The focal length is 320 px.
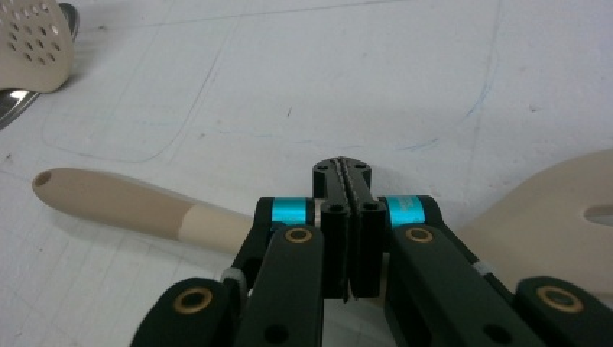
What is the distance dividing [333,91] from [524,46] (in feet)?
0.23

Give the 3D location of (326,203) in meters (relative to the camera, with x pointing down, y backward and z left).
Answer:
(0.008, -0.077, -0.005)

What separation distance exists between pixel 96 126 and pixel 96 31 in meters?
0.11

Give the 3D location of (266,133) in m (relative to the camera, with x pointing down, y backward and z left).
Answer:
(-0.017, -0.137, 0.018)

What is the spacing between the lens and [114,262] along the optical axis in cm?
14.4

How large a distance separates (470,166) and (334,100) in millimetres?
58

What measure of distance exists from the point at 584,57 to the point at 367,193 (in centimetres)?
8.5

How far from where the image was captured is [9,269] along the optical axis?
6.82 inches

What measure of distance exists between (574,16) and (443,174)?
2.72 inches

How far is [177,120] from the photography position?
0.542 feet

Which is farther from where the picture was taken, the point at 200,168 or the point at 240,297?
the point at 200,168

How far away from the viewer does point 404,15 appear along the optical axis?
0.434 ft

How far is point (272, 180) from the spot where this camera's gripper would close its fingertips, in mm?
27

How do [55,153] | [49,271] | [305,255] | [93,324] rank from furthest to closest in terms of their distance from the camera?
[55,153], [49,271], [93,324], [305,255]

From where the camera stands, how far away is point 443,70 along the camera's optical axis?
0.378 ft

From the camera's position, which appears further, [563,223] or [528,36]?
[528,36]

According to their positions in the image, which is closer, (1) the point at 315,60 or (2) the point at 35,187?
(1) the point at 315,60

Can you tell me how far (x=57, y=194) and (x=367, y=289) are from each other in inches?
6.44

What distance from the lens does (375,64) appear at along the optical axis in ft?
0.42

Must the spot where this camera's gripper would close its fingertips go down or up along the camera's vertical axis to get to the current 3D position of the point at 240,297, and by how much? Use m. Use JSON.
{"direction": "down", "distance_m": 0.019}

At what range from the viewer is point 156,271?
0.13 m

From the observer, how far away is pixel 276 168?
12.8cm

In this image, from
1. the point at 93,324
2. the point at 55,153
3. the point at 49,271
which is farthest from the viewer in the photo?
the point at 55,153

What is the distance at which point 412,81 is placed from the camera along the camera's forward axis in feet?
0.39

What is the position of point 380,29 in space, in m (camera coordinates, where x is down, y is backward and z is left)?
(-0.061, -0.134, -0.032)

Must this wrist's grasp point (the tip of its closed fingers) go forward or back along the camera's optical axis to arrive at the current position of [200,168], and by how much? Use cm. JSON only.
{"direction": "forward", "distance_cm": 3.3}

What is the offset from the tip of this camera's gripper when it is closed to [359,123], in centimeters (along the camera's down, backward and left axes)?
(-2.5, -0.8, -1.1)
